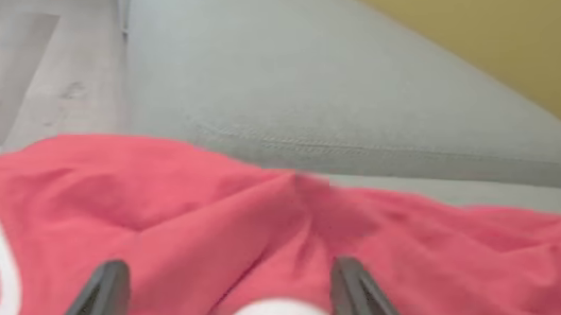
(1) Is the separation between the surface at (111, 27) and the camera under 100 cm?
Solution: No.
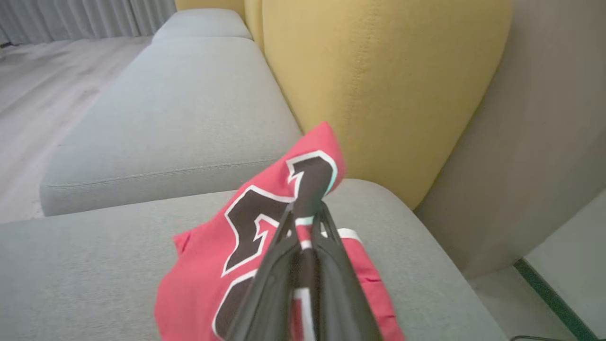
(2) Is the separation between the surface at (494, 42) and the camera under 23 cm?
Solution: No.
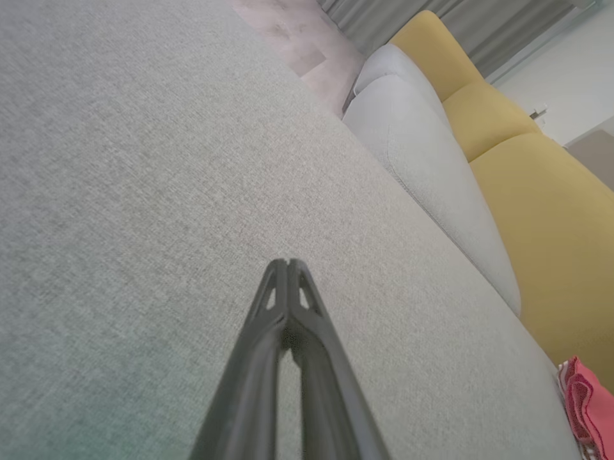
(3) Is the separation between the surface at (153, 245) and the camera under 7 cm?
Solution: No.
